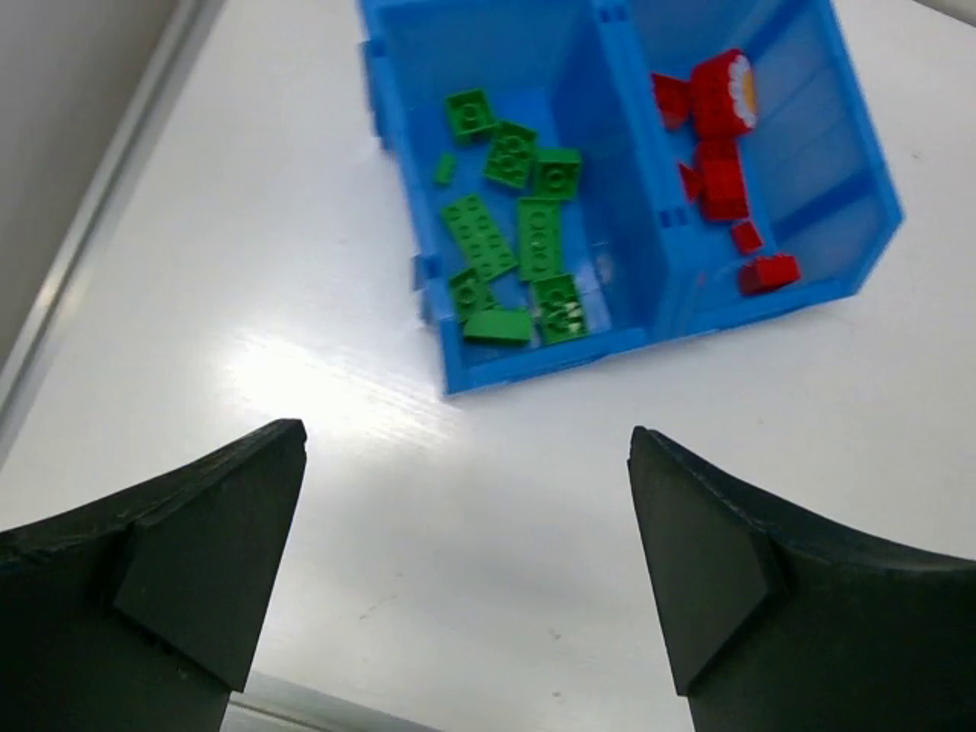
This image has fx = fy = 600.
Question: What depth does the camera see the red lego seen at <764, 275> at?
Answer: About 443 millimetres

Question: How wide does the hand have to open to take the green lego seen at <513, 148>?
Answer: About 34 millimetres

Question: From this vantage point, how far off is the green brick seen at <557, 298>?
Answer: About 437 millimetres

